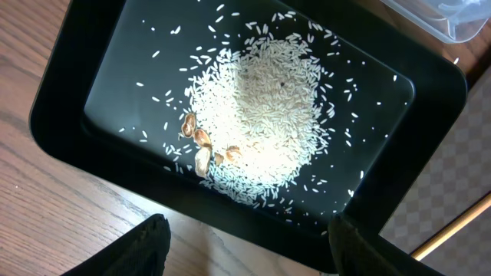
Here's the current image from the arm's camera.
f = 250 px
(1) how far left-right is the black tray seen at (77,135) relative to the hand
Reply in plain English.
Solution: I'd say 138 mm left.
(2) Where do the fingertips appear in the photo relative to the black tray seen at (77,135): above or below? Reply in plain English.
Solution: The fingertips appear below the black tray seen at (77,135) in the photo.
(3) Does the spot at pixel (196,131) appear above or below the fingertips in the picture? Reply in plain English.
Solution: The spot at pixel (196,131) appears above the fingertips in the picture.
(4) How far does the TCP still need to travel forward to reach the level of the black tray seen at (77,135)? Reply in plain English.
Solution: Still 111 mm.
